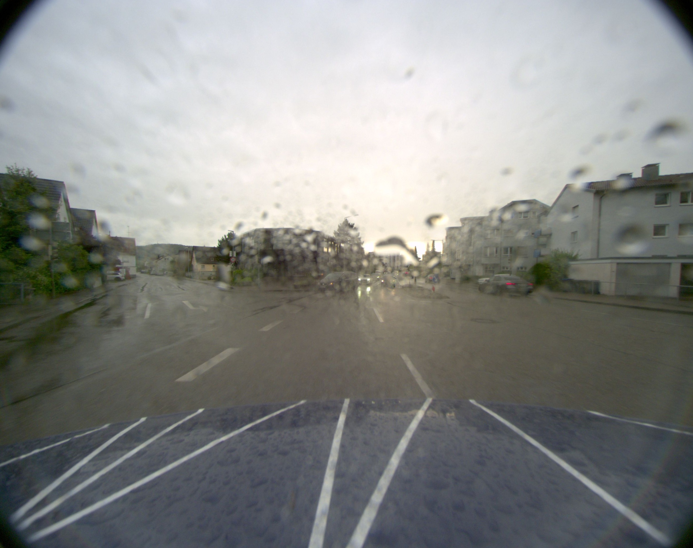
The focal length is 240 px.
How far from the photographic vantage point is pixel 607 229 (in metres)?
21.8

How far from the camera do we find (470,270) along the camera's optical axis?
163 feet

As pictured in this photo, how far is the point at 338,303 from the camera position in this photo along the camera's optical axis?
13.4 metres

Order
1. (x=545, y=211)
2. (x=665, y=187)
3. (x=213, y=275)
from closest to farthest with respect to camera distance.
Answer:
(x=665, y=187)
(x=545, y=211)
(x=213, y=275)

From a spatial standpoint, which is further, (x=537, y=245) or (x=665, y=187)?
(x=537, y=245)

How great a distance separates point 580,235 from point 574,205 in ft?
11.6

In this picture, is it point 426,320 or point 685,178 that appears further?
point 685,178

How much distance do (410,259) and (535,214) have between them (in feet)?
95.0

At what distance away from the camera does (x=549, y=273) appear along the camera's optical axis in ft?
69.2

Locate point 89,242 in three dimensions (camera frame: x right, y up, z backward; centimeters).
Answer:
(-2963, 394, -2792)

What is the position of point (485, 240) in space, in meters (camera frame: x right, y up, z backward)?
(22.76, 5.95, -40.15)

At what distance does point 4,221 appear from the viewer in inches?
536

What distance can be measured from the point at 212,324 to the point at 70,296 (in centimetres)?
1608

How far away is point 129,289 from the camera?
24.1 metres

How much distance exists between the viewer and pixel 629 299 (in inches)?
542

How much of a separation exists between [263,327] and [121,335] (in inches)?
148

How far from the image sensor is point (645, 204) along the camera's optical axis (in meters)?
20.9

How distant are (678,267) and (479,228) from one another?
92.3 feet

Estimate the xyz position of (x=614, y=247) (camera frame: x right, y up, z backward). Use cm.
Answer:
(2379, 260, -2171)

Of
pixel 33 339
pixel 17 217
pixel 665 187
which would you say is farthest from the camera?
pixel 665 187

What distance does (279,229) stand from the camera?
3500cm

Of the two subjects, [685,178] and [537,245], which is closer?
[685,178]

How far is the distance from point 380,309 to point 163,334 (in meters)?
7.85
